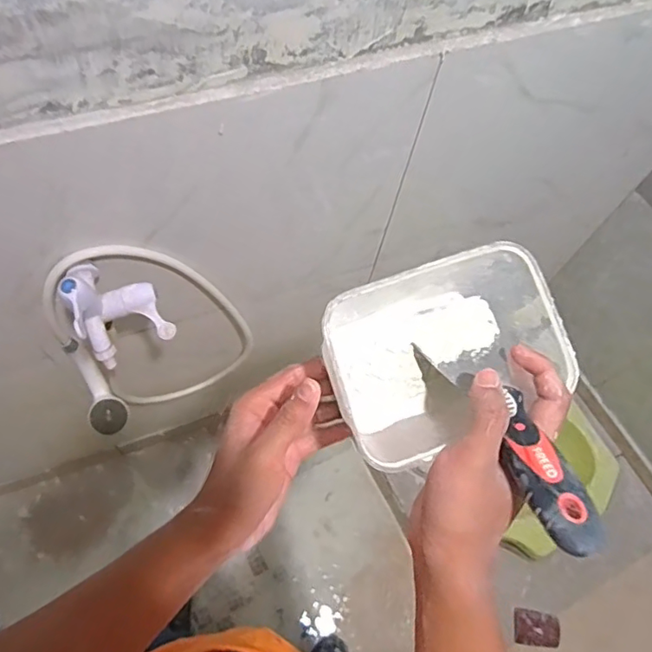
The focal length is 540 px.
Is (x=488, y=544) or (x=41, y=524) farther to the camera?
(x=41, y=524)

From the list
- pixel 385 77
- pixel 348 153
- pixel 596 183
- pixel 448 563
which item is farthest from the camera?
pixel 596 183

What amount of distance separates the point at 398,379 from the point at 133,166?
1.261 feet

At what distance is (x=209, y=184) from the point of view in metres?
0.651

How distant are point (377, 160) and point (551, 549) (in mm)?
1051

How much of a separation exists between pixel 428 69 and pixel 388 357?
39.4cm

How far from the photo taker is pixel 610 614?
1.321 metres

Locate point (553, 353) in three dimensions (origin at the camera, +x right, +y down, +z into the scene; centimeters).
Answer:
(16.1, 1.8, 40.0)

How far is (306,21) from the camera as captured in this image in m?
0.523

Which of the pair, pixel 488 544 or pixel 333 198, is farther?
pixel 333 198

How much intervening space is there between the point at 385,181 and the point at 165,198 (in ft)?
1.066

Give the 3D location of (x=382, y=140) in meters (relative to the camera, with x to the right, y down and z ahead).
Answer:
(0.072, -0.248, 0.711)

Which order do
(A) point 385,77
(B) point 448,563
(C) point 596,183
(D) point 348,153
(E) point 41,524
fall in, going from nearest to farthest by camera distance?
(B) point 448,563 < (A) point 385,77 < (D) point 348,153 < (C) point 596,183 < (E) point 41,524

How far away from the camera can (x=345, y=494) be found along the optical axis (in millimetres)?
1407

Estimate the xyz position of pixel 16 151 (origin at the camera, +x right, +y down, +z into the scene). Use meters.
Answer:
(-0.313, -0.177, 0.516)

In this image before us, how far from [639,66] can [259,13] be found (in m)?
0.593

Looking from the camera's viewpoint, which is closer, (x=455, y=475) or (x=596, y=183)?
(x=455, y=475)

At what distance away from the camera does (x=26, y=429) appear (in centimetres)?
115.6

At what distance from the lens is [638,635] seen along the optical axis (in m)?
1.354

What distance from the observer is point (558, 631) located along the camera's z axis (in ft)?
4.222

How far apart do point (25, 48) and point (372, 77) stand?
358 millimetres

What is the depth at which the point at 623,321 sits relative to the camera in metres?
1.301

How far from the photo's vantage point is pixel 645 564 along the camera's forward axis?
138.4 centimetres
